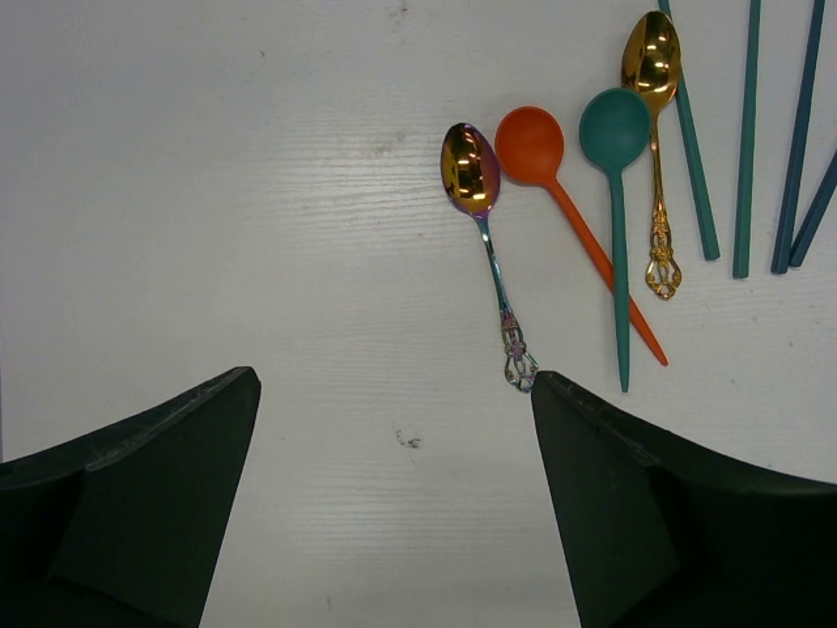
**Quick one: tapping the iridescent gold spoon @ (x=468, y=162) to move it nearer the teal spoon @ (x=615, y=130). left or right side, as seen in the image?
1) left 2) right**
1

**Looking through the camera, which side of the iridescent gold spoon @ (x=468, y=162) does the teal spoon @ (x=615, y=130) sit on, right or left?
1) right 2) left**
1

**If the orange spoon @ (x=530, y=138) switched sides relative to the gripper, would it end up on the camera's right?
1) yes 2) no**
2

